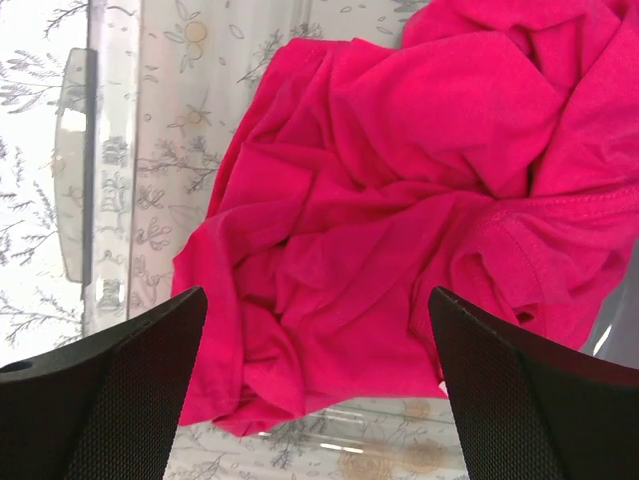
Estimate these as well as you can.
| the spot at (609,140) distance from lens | 0.19 meters |
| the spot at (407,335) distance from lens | 0.22 meters |
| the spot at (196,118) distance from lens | 0.23 meters |
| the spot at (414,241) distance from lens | 0.21 meters |
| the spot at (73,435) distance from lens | 0.07 meters |
